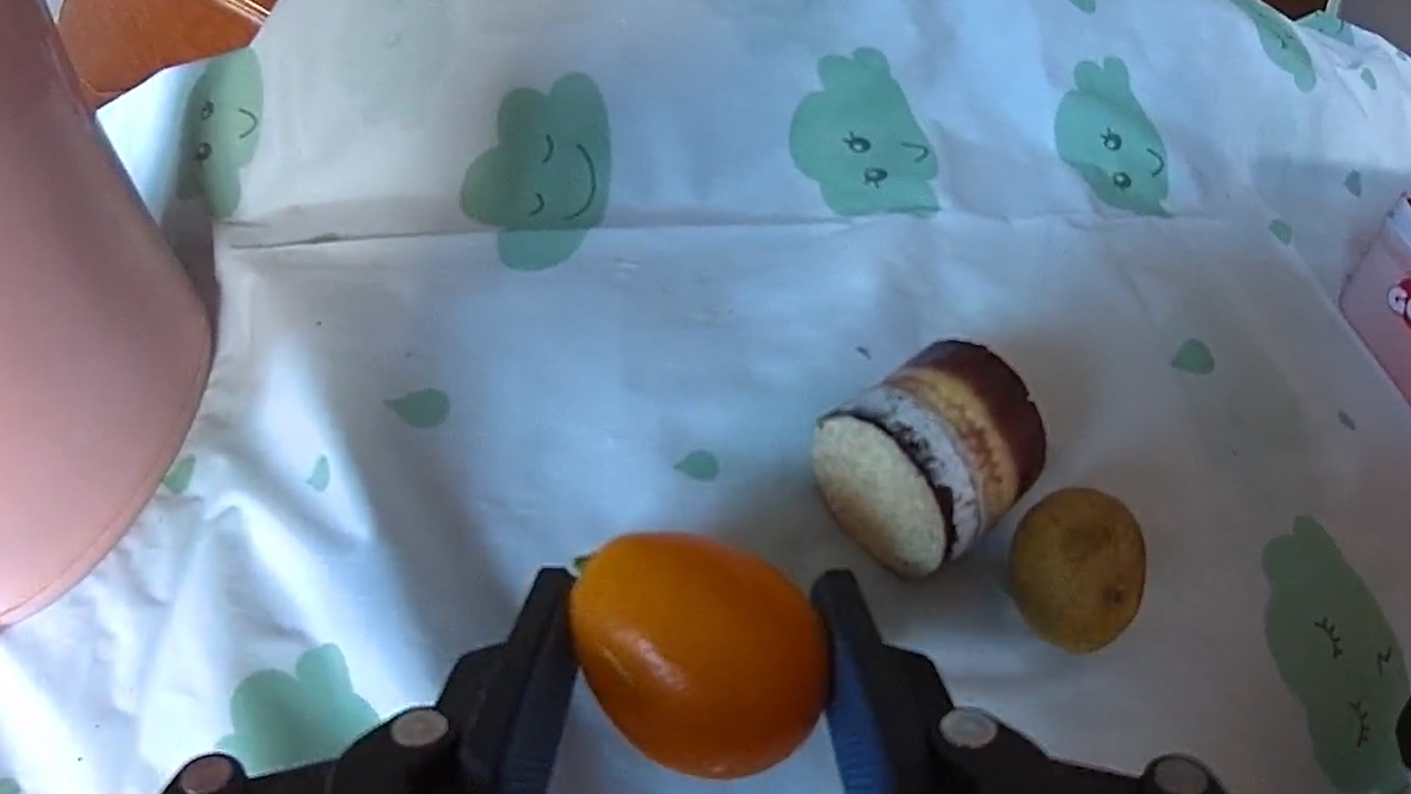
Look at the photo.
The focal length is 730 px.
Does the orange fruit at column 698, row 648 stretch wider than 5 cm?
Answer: No
